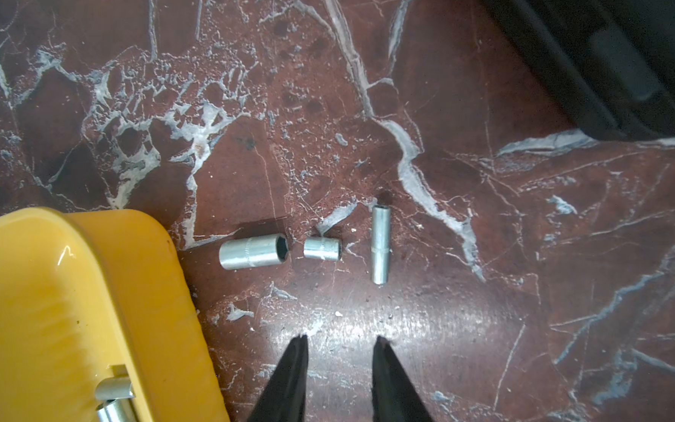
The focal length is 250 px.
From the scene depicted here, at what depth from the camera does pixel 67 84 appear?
0.21 m

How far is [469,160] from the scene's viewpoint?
15.5 cm

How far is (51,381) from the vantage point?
0.747ft

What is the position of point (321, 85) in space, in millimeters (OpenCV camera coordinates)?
(-11, -78, 167)

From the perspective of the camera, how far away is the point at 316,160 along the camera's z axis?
6.94 inches

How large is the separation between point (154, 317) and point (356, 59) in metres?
0.21

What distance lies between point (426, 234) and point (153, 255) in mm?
193

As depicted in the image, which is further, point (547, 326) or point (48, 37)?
point (48, 37)

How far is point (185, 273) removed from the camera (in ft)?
0.71

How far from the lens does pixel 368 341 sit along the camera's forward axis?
0.19m

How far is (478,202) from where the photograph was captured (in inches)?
6.19

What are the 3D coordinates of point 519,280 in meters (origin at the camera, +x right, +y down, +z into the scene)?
(0.113, 0.040, 0.159)

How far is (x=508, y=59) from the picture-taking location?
14.2 cm

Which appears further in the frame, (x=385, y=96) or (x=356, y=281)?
(x=356, y=281)

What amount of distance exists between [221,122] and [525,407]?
0.911ft

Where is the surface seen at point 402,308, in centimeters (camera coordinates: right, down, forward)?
(4.5, 6.3, 17.9)

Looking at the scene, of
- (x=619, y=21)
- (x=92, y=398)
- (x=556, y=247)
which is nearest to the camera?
(x=619, y=21)

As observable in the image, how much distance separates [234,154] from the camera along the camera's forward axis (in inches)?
7.48

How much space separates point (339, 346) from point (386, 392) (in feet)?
0.44

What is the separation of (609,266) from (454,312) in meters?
0.09

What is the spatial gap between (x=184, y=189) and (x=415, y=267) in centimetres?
18.5

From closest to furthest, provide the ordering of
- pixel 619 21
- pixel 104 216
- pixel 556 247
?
pixel 619 21, pixel 556 247, pixel 104 216

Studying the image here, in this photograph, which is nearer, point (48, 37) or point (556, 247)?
point (556, 247)
